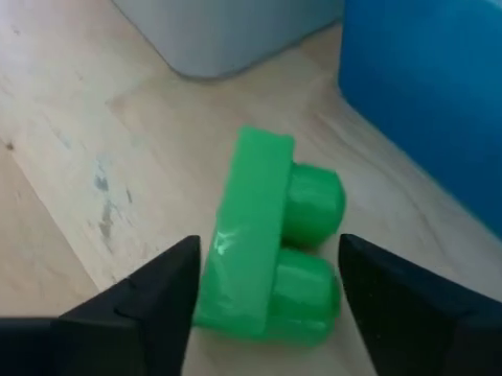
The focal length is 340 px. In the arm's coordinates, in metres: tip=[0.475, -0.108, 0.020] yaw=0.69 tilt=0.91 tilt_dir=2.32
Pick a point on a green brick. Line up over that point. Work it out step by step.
Green brick: pixel (265, 256)
Spot straight below the gripper: (269, 246)
Gap right in the image: about -0.001 m
Gap up in the image: about -0.009 m
Image right, in the arm's axes = (cos(yaw), sin(yaw)) = (cos(0.69), sin(0.69)) = (0.771, 0.637)
Image up, in the arm's axes = (-sin(yaw), cos(yaw)) = (-0.637, 0.771)
Move = gap right * image right + gap up * image up = -0.001 * (0.771, 0.637) + (-0.009) * (-0.637, 0.771) = (0.005, -0.008) m
Target = tip + move = (0.475, -0.108) + (0.005, -0.008) = (0.480, -0.116) m
Length of the move = sqrt(0.005^2 + (-0.008)^2) = 0.009 m
Lined up already (within 0.02 m)? 0.009 < 0.02, so yes
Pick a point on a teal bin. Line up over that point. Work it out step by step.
Teal bin: pixel (465, 115)
Spot straight below the gripper: (269, 246)
Gap right in the image: about 0.063 m
Gap up in the image: about 0.032 m
Image right, in the arm's axes = (cos(yaw), sin(yaw)) = (cos(0.69), sin(0.69)) = (0.771, 0.637)
Image up, in the arm's axes = (-sin(yaw), cos(yaw)) = (-0.637, 0.771)
Move = gap right * image right + gap up * image up = 0.063 * (0.771, 0.637) + 0.032 * (-0.637, 0.771) = (0.028, 0.065) m
Target = tip + move = (0.475, -0.108) + (0.028, 0.065) = (0.503, -0.043) m
Length of the move = sqrt(0.028^2 + 0.065^2) = 0.071 m
Lined up already (within 0.02 m)? 0.071 >= 0.02, so no
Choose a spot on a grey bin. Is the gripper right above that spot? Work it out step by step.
Grey bin: pixel (225, 30)
Spot straight below the gripper: (269, 246)
Gap right in the image: about -0.015 m
Gap up in the image: about 0.094 m
Image right, in the arm's axes = (cos(yaw), sin(yaw)) = (cos(0.69), sin(0.69)) = (0.771, 0.637)
Image up, in the arm's axes = (-sin(yaw), cos(yaw)) = (-0.637, 0.771)
Move = gap right * image right + gap up * image up = -0.015 * (0.771, 0.637) + 0.094 * (-0.637, 0.771) = (-0.071, 0.063) m
Target = tip + move = (0.475, -0.108) + (-0.071, 0.063) = (0.404, -0.045) m
Length of the move = sqrt((-0.071)^2 + 0.063^2) = 0.095 m
Lined up (within 0.02 m)? 0.095 >= 0.02, so no
